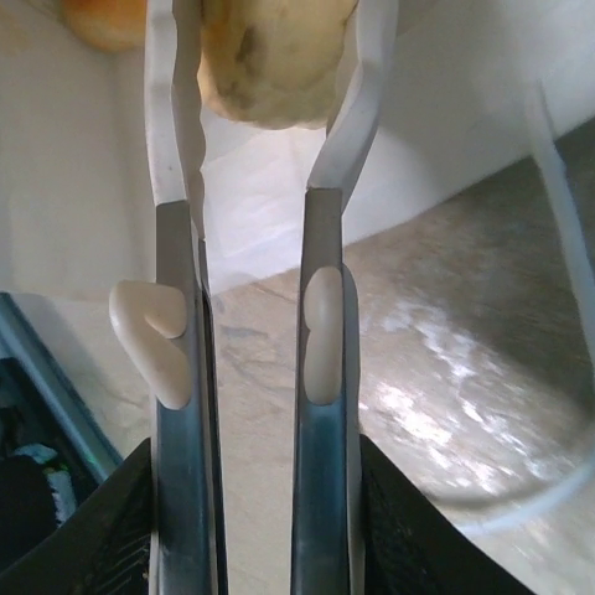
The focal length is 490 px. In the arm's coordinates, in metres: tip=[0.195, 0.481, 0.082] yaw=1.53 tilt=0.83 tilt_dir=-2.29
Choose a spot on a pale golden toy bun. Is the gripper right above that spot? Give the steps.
Pale golden toy bun: at (273, 63)
Where the gripper would land: (404, 400)
Gap right in the picture ≈ -0.014 m
Gap up in the picture ≈ 0.090 m
Picture right, in the arm's axes = (cos(yaw), sin(yaw)) = (cos(1.53), sin(1.53)) = (0.041, 0.999)
Picture up, in the arm's axes = (-sin(yaw), cos(yaw)) = (-0.999, 0.041)
Move = gap right × picture right + gap up × picture up = -0.014 × (0.041, 0.999) + 0.090 × (-0.999, 0.041) = (-0.090, -0.010) m
New position = tip + move = (0.195, 0.481) + (-0.090, -0.010) = (0.105, 0.471) m
Distance to move = √((-0.090)² + (-0.010)²) = 0.091 m
Lined up (within 0.02 m)? 0.091 ≥ 0.02, so no
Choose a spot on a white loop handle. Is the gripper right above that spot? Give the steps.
White loop handle: at (583, 321)
Where the gripper would land: (404, 400)
Gap right in the picture ≈ 0.045 m
Gap up in the picture ≈ 0.025 m
Picture right, in the arm's axes = (cos(yaw), sin(yaw)) = (cos(1.53), sin(1.53)) = (0.041, 0.999)
Picture up, in the arm's axes = (-sin(yaw), cos(yaw)) = (-0.999, 0.041)
Move = gap right × picture right + gap up × picture up = 0.045 × (0.041, 0.999) + 0.025 × (-0.999, 0.041) = (-0.023, 0.046) m
New position = tip + move = (0.195, 0.481) + (-0.023, 0.046) = (0.172, 0.527) m
Distance to move = √((-0.023)² + 0.046²) = 0.051 m
Lined up (within 0.02 m)? 0.051 ≥ 0.02, so no
